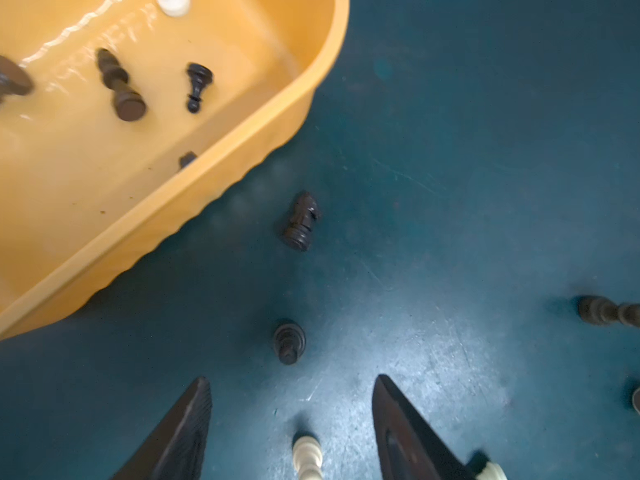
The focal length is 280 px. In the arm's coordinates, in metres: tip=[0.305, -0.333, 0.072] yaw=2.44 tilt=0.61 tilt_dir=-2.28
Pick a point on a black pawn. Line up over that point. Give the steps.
Black pawn: pixel (288, 343)
Spot straight below the gripper: (289, 359)
Error right in the image ≈ -0.001 m
Error up in the image ≈ 0.008 m
Image right, in the arm's axes = (cos(yaw), sin(yaw)) = (cos(2.44), sin(2.44)) = (-0.764, 0.645)
Image up, in the arm's axes = (-sin(yaw), cos(yaw)) = (-0.645, -0.764)
Move = error right × image right + error up × image up = -0.001 × (-0.764, 0.645) + 0.008 × (-0.645, -0.764) = (-0.004, -0.007) m
Goal = tip + move = (0.305, -0.333) + (-0.004, -0.007) = (0.301, -0.340) m
Length of the move = √((-0.004)² + (-0.007)²) = 0.008 m
Lined up before moving (within 0.02 m)? 0.008 < 0.02, so yes
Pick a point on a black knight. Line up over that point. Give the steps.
Black knight: pixel (300, 221)
Spot straight below the gripper: (289, 359)
Error right in the image ≈ 0.005 m
Error up in the image ≈ 0.068 m
Image right, in the arm's axes = (cos(yaw), sin(yaw)) = (cos(2.44), sin(2.44)) = (-0.764, 0.645)
Image up, in the arm's axes = (-sin(yaw), cos(yaw)) = (-0.645, -0.764)
Move = error right × image right + error up × image up = 0.005 × (-0.764, 0.645) + 0.068 × (-0.645, -0.764) = (-0.048, -0.049) m
Goal = tip + move = (0.305, -0.333) + (-0.048, -0.049) = (0.257, -0.382) m
Length of the move = √((-0.048)² + (-0.049)²) = 0.069 m
Lined up before moving (within 0.02 m)? 0.069 ≥ 0.02, so no
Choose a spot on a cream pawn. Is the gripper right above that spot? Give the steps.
Cream pawn: pixel (308, 467)
Spot straight below the gripper: (289, 359)
Error right in the image ≈ 0.008 m
Error up in the image ≈ -0.045 m
Image right, in the arm's axes = (cos(yaw), sin(yaw)) = (cos(2.44), sin(2.44)) = (-0.764, 0.645)
Image up, in the arm's axes = (-sin(yaw), cos(yaw)) = (-0.645, -0.764)
Move = error right × image right + error up × image up = 0.008 × (-0.764, 0.645) + (-0.045) × (-0.645, -0.764) = (0.023, 0.040) m
Goal = tip + move = (0.305, -0.333) + (0.023, 0.040) = (0.328, -0.293) m
Length of the move = √(0.023² + 0.040²) = 0.046 m
Lined up (within 0.02 m)? 0.046 ≥ 0.02, so no
